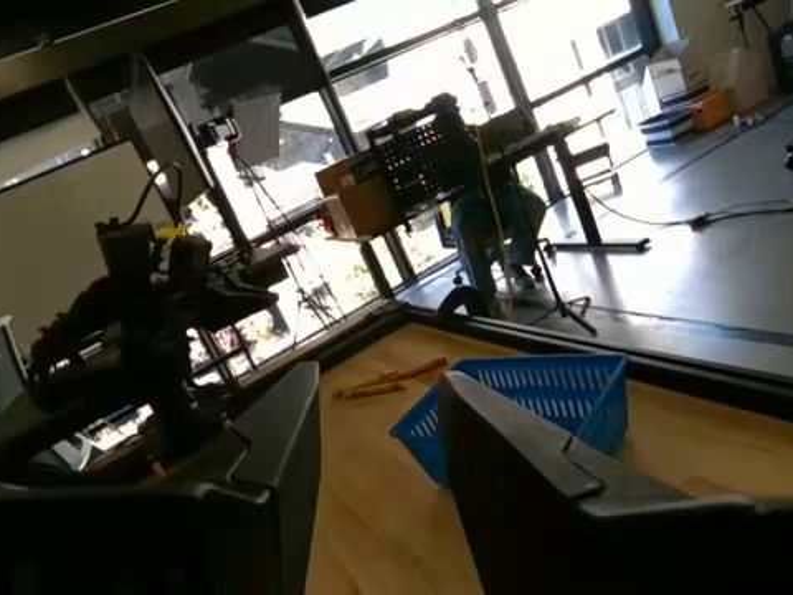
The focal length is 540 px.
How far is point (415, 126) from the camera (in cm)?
260.2
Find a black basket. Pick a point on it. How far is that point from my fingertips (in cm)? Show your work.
Where the fingertips would meet: pixel (393, 390), depth ≈ 10.9 cm
Black basket: pixel (425, 149), depth ≈ 264.4 cm
Ahead = object depth - fingertip depth = 264.4 - 10.9 = 253.5 cm
Right of the fingertips ≈ 40.3 cm
Down from the fingertips ≈ -75.2 cm
Straight-line distance = √(ahead² + right² + down²) = √(253.5² + 40.3² + (-75.2)²) = 267.5 cm
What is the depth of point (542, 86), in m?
4.149
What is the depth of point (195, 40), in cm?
334.5
